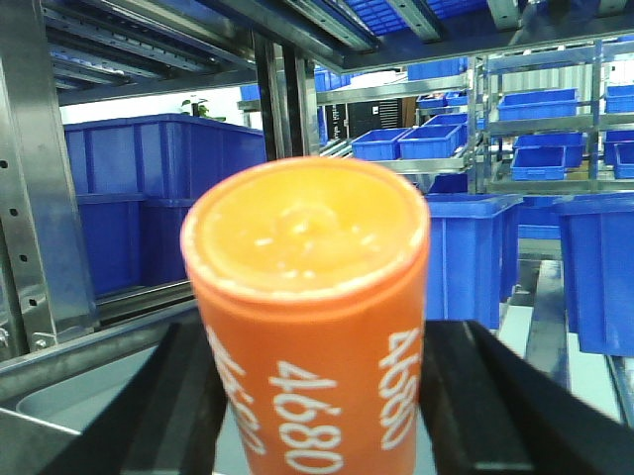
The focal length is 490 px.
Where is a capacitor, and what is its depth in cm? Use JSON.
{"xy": [308, 298], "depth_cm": 7.3}
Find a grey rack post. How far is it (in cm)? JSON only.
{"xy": [40, 198], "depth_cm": 49.3}
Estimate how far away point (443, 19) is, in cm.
96.0
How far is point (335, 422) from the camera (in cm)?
8.6
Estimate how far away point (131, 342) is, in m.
0.57
